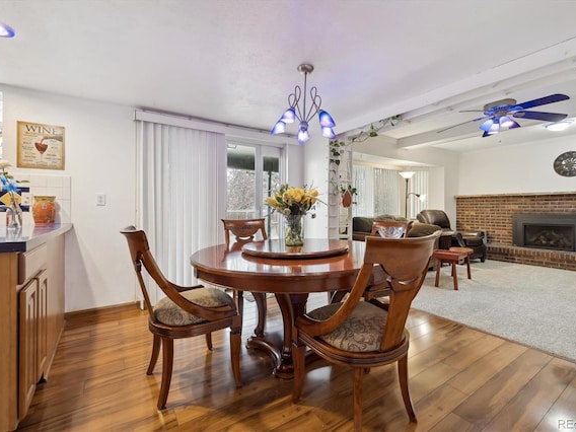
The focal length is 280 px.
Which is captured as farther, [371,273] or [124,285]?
[124,285]

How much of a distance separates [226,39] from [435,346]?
2.69 metres

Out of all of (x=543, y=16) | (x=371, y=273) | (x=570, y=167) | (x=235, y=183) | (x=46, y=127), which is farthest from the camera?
(x=570, y=167)

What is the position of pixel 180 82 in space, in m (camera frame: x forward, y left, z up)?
(2.53, 0.96, 1.19)

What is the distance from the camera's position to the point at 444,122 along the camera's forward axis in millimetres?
4064

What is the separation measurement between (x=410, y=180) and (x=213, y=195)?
4.97 m

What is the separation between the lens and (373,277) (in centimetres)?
130

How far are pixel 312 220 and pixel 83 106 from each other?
3032mm

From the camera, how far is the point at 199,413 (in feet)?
4.78

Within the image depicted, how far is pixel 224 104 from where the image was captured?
10.0ft

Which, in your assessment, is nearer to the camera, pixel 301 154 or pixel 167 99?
pixel 167 99

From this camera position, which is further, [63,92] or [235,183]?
[235,183]

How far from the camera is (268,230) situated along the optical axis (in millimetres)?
4167

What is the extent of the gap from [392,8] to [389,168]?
17.2 feet

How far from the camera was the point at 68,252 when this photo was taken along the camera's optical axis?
2.82 m

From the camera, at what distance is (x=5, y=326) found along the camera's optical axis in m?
1.23

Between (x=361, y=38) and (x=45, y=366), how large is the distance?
285 centimetres

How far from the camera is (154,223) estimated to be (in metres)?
3.20

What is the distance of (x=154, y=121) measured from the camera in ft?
10.2

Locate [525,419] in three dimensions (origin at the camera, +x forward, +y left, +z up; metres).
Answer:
(1.35, -1.19, -1.02)

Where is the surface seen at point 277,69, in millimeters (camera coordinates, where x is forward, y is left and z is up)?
(2255, 80, 1182)

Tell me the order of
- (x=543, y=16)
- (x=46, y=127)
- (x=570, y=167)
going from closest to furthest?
(x=543, y=16)
(x=46, y=127)
(x=570, y=167)

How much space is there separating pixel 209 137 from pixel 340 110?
1651mm
